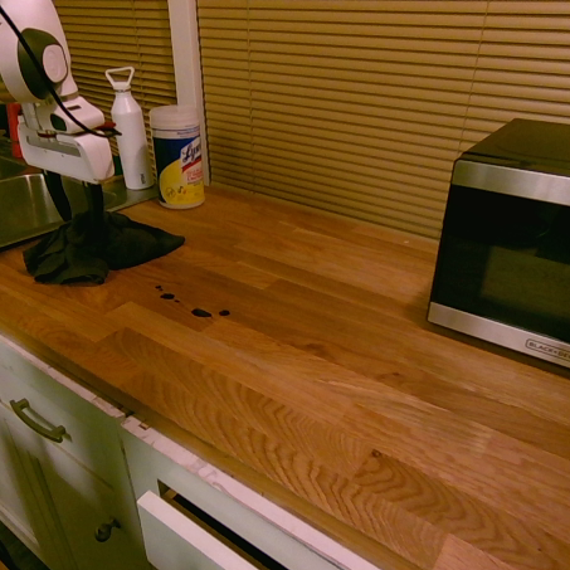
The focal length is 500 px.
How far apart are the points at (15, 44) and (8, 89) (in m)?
0.057
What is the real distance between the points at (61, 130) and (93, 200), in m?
0.123
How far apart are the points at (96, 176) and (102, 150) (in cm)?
4.1
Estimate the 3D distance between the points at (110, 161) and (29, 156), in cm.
18.1
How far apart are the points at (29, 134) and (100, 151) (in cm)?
15.7
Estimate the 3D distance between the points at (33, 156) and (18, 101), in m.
0.189
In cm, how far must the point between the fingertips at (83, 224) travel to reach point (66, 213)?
4.3
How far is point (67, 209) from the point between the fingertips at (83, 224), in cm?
4.5
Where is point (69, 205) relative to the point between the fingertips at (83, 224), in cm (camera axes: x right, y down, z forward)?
-2.9, -3.6, 1.2
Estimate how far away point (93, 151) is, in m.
0.747
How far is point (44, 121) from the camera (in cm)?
73.8
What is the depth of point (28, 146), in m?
0.835
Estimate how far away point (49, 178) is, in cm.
85.4
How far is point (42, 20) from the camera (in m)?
0.674
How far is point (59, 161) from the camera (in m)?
0.799
